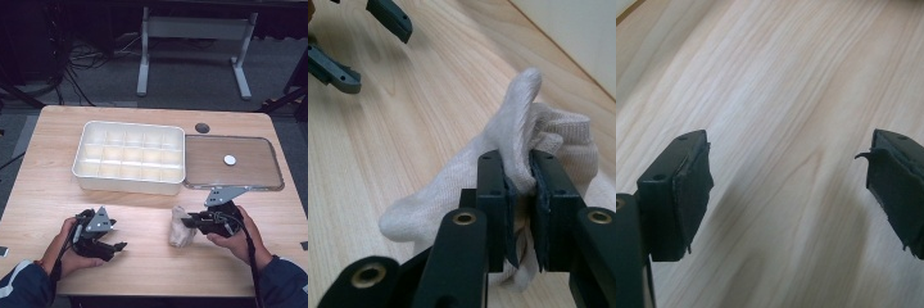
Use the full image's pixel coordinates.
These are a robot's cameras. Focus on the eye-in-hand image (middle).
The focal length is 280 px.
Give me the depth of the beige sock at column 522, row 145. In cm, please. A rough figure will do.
About 9 cm from the camera.
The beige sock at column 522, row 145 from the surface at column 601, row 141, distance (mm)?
Approximately 99 mm.
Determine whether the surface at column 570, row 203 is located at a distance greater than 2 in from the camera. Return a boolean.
true
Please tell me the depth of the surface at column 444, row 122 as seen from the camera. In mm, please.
Approximately 201 mm.
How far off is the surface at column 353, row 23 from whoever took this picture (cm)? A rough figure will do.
I'd say 30 cm.
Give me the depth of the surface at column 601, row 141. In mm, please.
Roughly 165 mm from the viewpoint.
